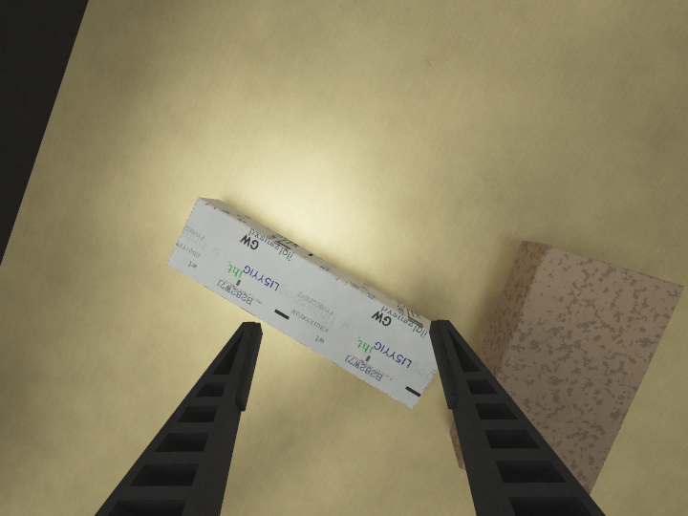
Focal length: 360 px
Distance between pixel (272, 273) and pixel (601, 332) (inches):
6 inches
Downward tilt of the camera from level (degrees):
81 degrees
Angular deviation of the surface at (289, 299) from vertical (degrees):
90 degrees
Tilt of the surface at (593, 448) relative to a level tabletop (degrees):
0 degrees
